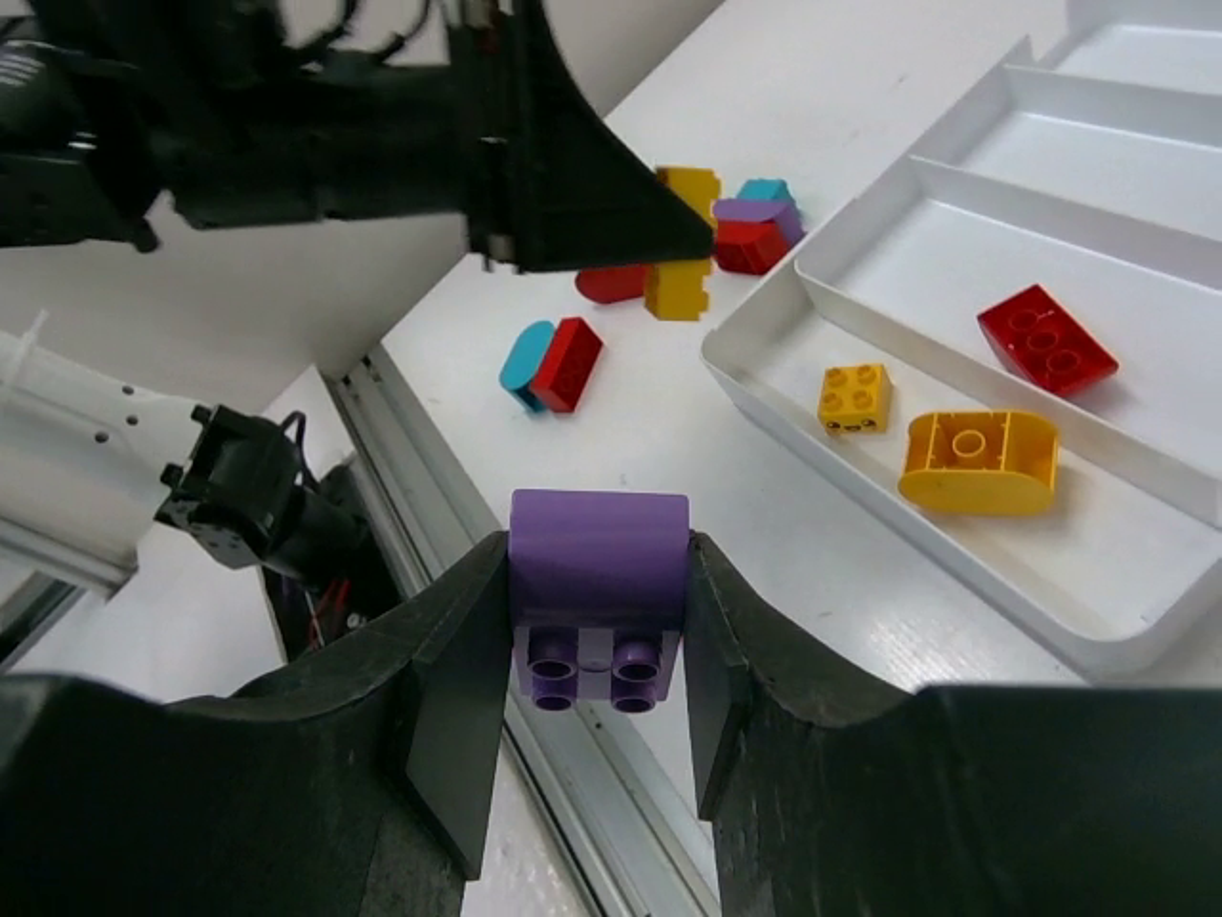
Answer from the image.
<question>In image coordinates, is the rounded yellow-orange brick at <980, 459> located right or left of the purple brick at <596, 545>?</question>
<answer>right</answer>
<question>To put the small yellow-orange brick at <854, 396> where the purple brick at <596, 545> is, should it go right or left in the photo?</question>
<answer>left</answer>
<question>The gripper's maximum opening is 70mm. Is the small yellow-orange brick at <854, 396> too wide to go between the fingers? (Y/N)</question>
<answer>N</answer>
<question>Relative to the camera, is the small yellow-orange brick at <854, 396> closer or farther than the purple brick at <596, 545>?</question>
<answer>farther</answer>
